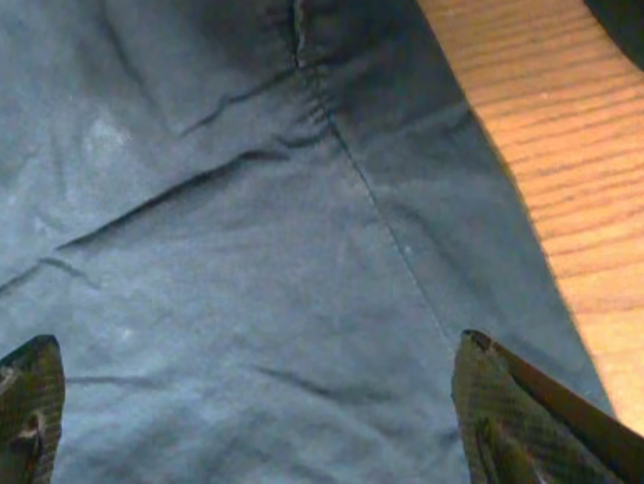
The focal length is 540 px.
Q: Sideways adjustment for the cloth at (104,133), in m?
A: Looks like 0.049 m to the left.
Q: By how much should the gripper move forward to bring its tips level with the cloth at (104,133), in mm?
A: 94 mm forward.
